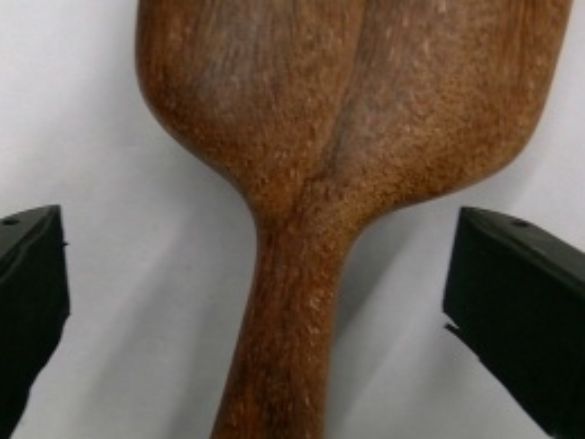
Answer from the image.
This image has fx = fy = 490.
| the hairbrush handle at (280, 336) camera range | 3.8 inches |
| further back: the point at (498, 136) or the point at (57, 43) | the point at (57, 43) |
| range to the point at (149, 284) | 4.8 inches |
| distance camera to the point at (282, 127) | 3.7 inches |
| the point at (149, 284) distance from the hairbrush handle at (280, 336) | 1.7 inches |
